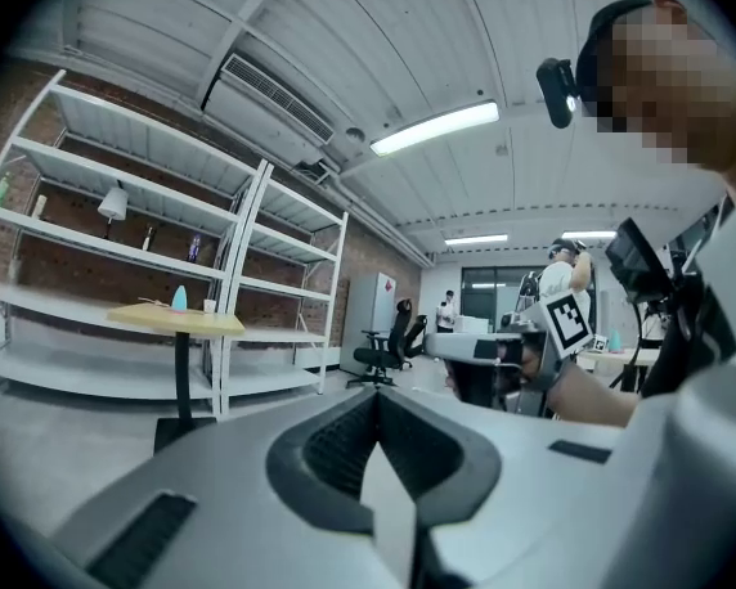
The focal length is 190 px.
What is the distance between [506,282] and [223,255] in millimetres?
5127

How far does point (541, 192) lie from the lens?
197.7 centimetres

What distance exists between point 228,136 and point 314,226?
4.637ft

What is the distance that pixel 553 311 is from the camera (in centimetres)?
15.0

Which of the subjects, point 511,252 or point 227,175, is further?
point 511,252

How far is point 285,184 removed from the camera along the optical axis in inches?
83.07

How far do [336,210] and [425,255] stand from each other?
244.4cm

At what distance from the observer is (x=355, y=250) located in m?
3.118

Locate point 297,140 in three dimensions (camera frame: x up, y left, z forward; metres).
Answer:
(1.569, 0.739, 1.631)

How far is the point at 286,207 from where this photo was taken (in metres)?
1.765

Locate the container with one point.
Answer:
[178, 301]

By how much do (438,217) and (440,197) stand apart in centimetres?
61.6

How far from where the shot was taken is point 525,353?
6.36 inches

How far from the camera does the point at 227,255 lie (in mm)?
1565

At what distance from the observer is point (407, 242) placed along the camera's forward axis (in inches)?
145.90

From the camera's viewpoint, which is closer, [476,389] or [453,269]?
[476,389]

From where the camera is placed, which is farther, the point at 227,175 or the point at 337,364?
the point at 337,364

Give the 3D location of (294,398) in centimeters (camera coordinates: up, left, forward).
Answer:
(-93.9, 67.8, 160.0)
